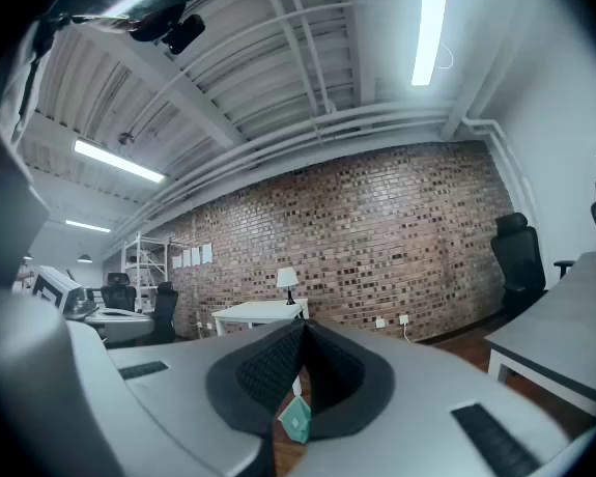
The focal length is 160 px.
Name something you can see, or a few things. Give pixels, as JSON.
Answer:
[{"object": "green pan", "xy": [295, 419]}]

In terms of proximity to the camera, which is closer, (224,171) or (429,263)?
(429,263)

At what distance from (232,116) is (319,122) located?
100.8 centimetres

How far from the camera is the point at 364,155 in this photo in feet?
5.27

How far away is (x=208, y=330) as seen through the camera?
197.6cm

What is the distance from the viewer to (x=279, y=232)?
180.1 centimetres

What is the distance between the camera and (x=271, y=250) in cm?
180.6

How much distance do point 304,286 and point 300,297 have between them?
0.13 m

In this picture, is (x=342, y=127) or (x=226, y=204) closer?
(x=342, y=127)

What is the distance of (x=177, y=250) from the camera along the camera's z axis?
2406mm

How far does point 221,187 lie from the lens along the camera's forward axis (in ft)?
7.22

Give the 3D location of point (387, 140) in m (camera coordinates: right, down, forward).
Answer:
(1.063, -1.192, 1.531)

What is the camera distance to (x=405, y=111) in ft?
4.16

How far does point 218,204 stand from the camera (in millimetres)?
2180

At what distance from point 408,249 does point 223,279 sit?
7.399 feet

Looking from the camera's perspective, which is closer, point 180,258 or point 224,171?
point 224,171

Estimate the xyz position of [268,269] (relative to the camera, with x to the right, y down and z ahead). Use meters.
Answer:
(-0.339, 0.355, 1.785)

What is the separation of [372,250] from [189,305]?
280.1 centimetres
